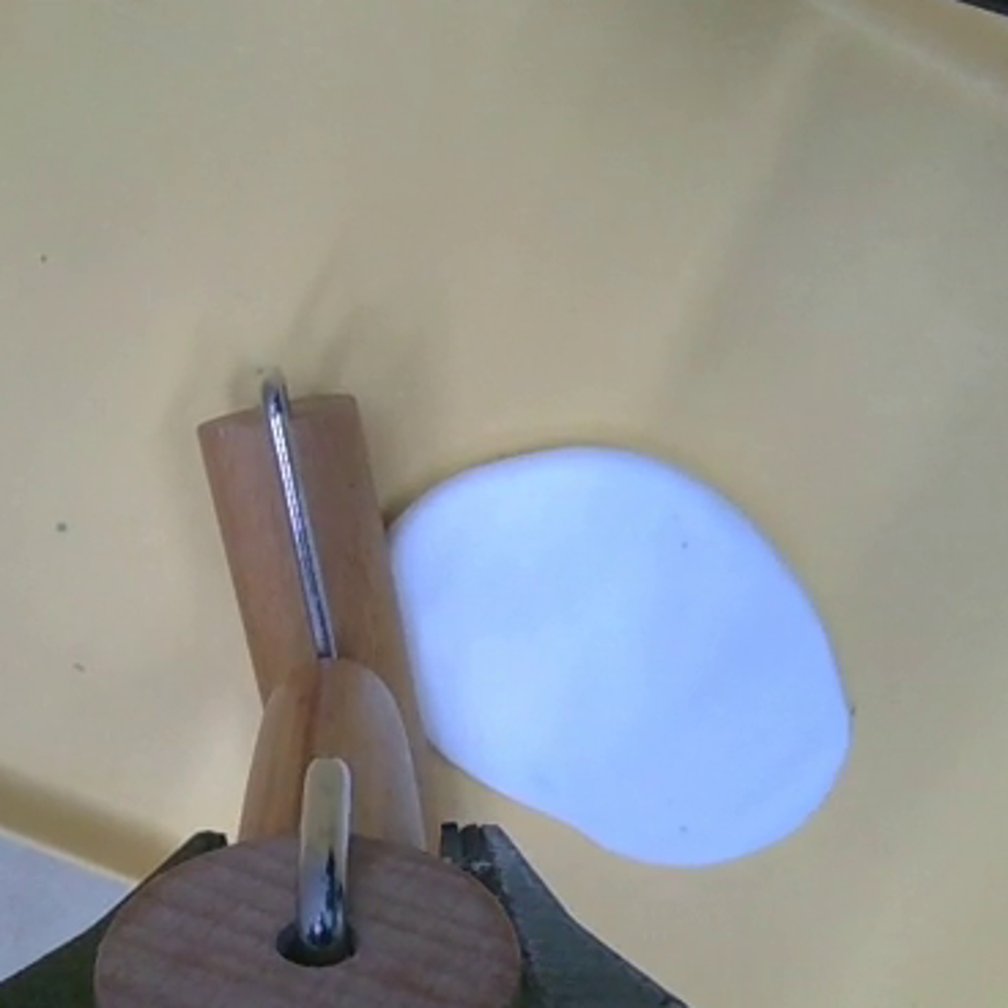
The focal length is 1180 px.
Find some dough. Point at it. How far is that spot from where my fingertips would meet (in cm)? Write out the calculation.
Where the fingertips would meet: pixel (352, 841), depth ≈ 14.8 cm
Dough: pixel (625, 677), depth ≈ 24.5 cm
Forward = object depth − fingertip depth = 24.5 − 14.8 = 9.7 cm
Right of the fingertips ≈ 5.2 cm
Down from the fingertips ≈ -1.8 cm
Straight-line distance = √(forward² + right² + down²) = √(9.7² + 5.2² + (-1.8)²) = 11.2 cm
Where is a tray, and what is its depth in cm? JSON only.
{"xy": [757, 228], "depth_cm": 22.5}
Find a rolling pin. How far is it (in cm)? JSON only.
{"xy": [305, 979], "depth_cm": 9.0}
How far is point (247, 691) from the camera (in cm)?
25.2
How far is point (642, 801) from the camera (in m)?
0.256
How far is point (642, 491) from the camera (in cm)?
23.4
